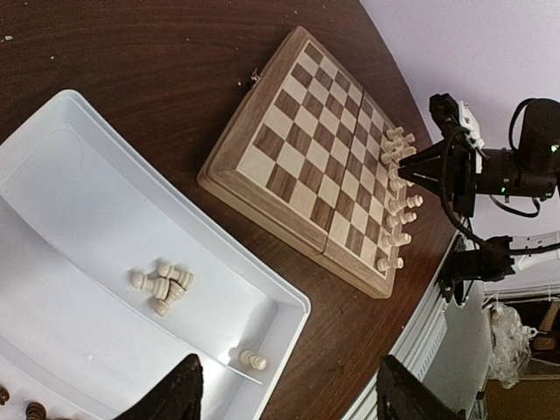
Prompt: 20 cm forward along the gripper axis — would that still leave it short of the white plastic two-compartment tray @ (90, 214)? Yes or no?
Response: No

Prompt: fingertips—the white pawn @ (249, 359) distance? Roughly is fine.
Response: 16 cm

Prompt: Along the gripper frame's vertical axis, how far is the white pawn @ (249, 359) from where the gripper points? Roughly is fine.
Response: Down: 12 cm

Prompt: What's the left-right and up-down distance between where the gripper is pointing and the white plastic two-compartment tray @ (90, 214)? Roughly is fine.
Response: Left: 15 cm, up: 1 cm

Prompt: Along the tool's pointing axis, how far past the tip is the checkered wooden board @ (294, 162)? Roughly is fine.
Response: 23 cm

